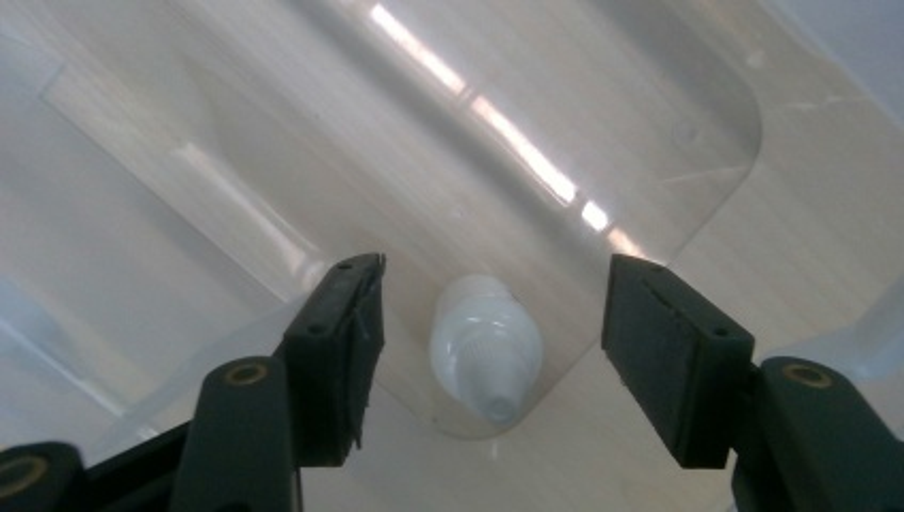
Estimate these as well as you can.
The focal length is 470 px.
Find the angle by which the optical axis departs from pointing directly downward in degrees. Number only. 6
